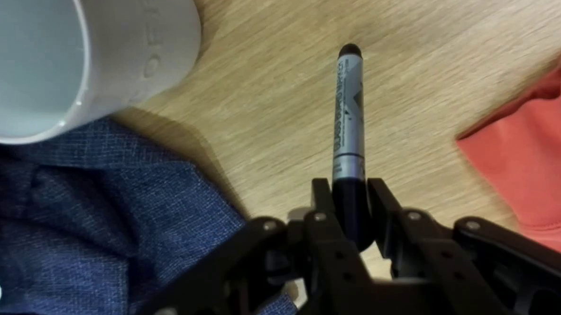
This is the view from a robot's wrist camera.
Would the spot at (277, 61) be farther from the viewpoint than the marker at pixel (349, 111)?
Yes.
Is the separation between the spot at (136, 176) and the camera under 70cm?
Yes.
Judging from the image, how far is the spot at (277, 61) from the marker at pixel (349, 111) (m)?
0.08m.
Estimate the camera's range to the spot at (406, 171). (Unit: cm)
25cm.
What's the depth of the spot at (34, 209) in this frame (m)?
0.26m.
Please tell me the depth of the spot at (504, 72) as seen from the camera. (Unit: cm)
22cm.
